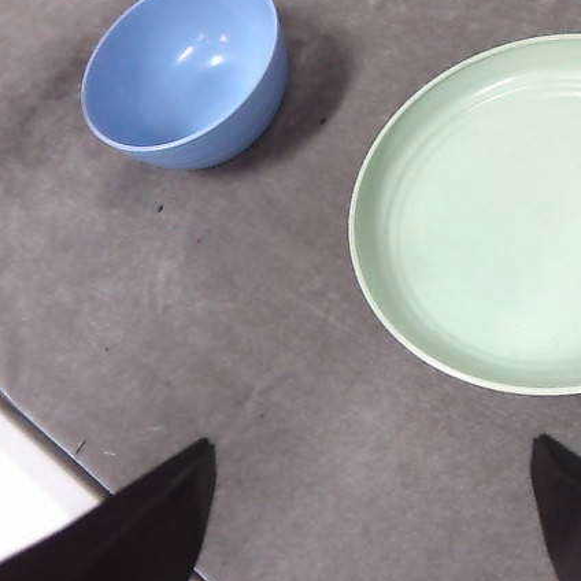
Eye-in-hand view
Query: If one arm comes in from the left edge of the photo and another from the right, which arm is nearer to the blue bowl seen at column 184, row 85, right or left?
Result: left
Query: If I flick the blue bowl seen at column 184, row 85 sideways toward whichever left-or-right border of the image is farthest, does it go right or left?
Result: right
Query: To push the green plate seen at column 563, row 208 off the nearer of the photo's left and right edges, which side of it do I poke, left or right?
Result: left
